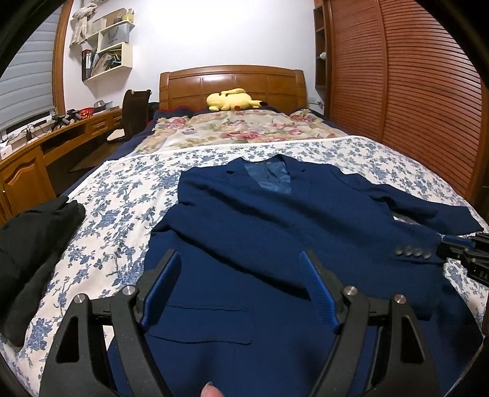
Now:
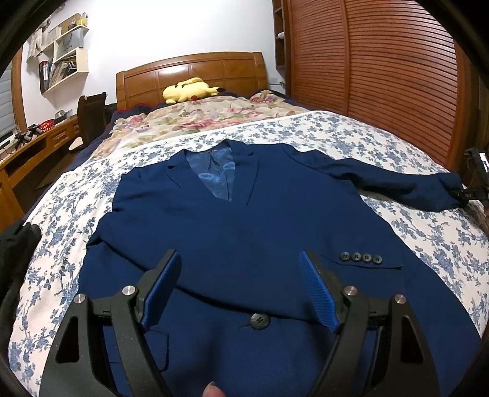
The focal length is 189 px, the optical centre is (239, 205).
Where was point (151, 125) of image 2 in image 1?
[196, 129]
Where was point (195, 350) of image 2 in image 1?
[275, 326]
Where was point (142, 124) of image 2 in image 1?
[186, 126]
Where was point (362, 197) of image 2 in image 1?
[394, 218]
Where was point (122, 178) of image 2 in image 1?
[182, 175]
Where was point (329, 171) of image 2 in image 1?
[369, 193]
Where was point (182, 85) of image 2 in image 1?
[226, 94]
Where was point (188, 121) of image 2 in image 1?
[233, 130]
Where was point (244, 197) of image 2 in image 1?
[303, 207]
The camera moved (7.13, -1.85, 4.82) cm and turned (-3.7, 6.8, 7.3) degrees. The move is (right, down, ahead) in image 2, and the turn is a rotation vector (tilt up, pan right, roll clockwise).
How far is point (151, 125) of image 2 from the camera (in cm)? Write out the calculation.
Same point in image 1: (196, 129)
Lens distortion: too large to triangulate
Depth by eye ~ 95.3 cm
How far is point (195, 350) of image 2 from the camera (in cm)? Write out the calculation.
Same point in image 1: (275, 326)
Lens distortion: too large to triangulate
Depth by eye ~ 12.7 cm
